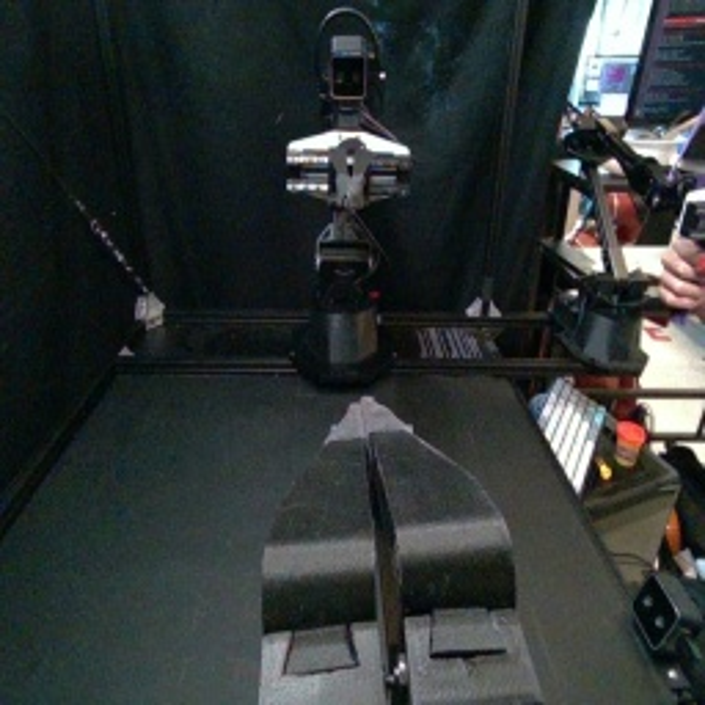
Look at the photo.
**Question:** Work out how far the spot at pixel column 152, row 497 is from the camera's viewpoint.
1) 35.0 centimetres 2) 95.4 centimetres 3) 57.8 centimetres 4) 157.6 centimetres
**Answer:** 3

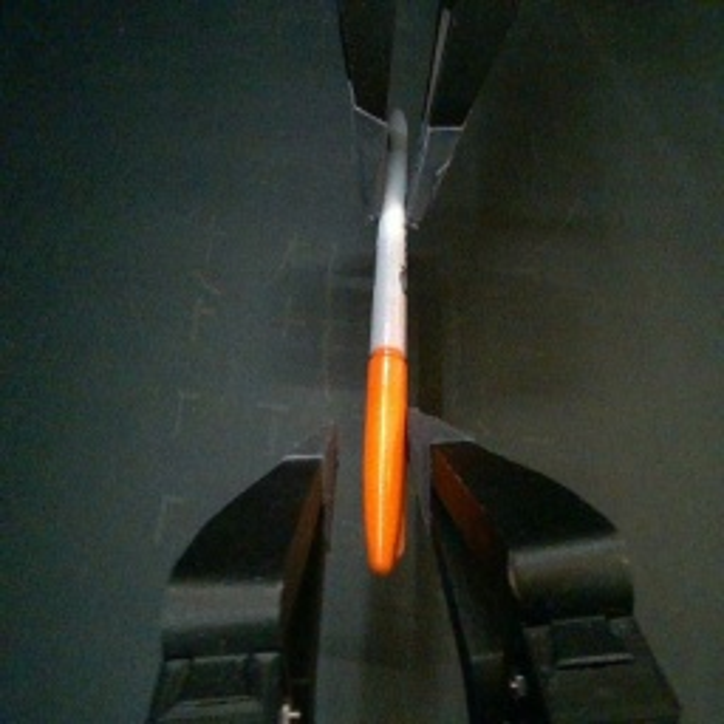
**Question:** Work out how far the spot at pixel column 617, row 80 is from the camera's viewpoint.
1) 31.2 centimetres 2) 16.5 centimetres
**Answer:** 1

